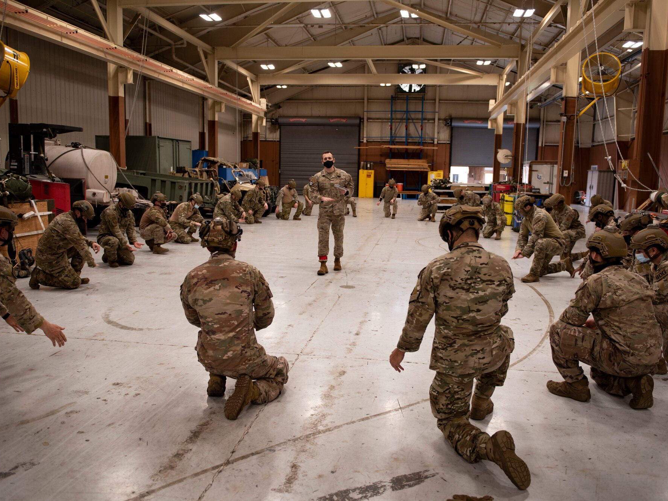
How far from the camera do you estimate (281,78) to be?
2369 cm

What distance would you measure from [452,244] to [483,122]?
28.5 metres

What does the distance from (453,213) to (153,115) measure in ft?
67.5

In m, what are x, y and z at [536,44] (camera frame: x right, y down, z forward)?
(8.25, -8.37, 20.53)

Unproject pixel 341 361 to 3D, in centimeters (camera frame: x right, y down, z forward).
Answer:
(6, 93, 423)

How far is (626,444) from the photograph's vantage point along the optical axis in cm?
300

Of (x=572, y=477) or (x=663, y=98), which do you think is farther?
(x=663, y=98)

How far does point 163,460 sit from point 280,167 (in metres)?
29.2

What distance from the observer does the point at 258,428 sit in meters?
3.11

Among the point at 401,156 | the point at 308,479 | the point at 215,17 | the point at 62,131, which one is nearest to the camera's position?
the point at 308,479

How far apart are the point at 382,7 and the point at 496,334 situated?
2143 cm

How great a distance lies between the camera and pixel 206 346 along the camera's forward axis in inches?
127

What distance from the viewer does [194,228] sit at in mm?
11282

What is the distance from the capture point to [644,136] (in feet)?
26.3

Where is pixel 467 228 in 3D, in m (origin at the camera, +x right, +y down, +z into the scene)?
(0.76, -0.13, 2.86)

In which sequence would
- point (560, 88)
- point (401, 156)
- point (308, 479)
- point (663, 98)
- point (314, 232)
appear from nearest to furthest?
point (308, 479) < point (663, 98) < point (314, 232) < point (560, 88) < point (401, 156)

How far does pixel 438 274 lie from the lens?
2.79 metres

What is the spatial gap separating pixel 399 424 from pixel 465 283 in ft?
3.49

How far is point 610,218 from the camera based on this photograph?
6.79m

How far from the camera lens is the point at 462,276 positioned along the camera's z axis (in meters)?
2.76

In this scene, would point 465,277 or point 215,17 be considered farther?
point 215,17

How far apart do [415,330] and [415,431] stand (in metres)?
0.74

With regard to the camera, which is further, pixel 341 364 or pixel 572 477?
pixel 341 364
